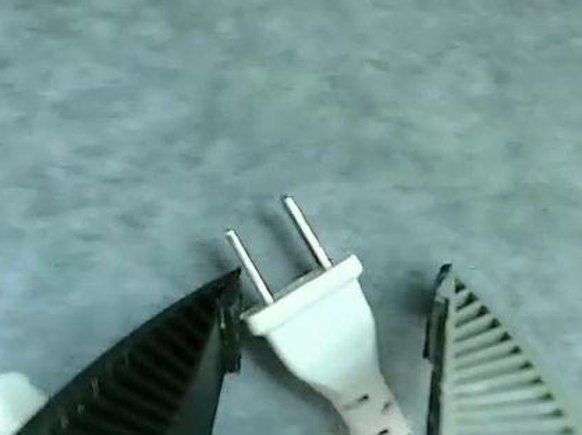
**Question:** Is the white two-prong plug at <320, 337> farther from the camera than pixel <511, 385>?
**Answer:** yes

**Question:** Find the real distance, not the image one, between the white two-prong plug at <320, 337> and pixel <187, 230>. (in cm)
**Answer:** approx. 3.5 cm

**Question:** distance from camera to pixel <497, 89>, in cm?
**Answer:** approx. 13.7 cm

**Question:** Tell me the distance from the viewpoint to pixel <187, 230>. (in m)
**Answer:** approx. 0.128 m

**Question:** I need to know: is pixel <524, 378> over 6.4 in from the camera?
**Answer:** no

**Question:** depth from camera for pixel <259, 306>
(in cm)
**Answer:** approx. 12.4 cm

